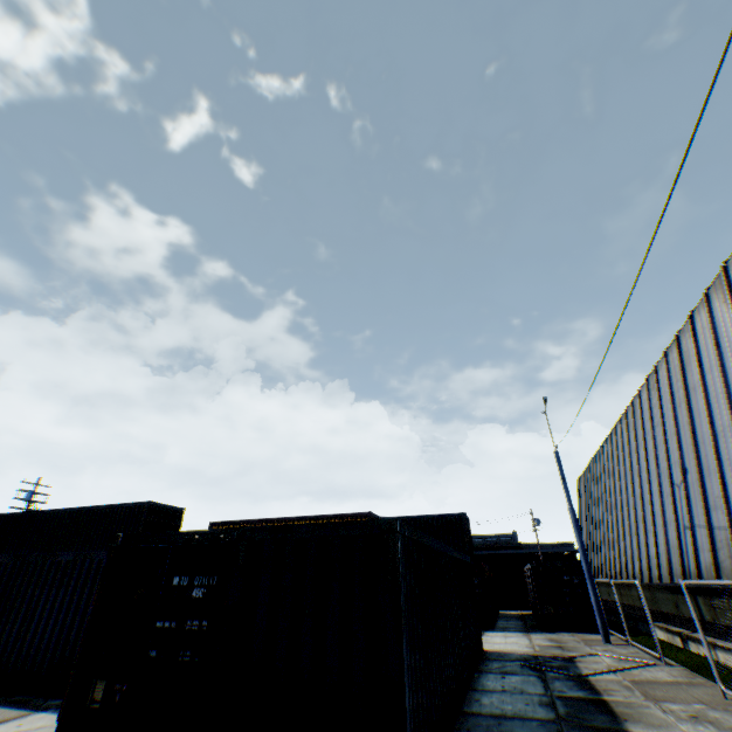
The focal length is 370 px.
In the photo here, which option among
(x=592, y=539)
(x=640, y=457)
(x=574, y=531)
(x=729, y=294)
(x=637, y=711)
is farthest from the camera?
(x=592, y=539)

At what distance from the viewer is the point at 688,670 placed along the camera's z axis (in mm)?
10380

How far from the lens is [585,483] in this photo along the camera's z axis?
35850 mm

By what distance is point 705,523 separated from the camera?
42.6 feet

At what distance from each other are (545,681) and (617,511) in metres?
19.0

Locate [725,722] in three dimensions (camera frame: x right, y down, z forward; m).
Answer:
(6.41, 6.36, 6.69)

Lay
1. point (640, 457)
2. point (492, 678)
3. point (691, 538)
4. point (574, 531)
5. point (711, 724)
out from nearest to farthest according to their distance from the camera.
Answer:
point (711, 724)
point (492, 678)
point (691, 538)
point (574, 531)
point (640, 457)

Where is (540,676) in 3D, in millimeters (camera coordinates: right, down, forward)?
(4616, 8235, 9940)

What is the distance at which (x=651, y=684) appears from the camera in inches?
357

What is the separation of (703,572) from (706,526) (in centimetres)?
180

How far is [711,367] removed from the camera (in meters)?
13.2

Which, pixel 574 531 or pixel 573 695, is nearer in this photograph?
pixel 573 695

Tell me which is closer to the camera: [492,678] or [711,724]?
[711,724]

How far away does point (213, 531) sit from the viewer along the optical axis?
20.2 feet

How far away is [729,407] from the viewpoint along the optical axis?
468 inches

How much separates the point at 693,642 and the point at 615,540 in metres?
13.0

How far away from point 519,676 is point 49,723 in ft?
34.6

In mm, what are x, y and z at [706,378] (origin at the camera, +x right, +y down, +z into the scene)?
(12307, 448, 13525)

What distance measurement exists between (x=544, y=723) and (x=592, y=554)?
30152mm

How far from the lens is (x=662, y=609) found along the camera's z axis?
56.6ft

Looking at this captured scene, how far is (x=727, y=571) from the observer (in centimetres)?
1176

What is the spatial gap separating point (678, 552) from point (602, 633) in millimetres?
4448

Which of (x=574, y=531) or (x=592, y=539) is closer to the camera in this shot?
(x=574, y=531)
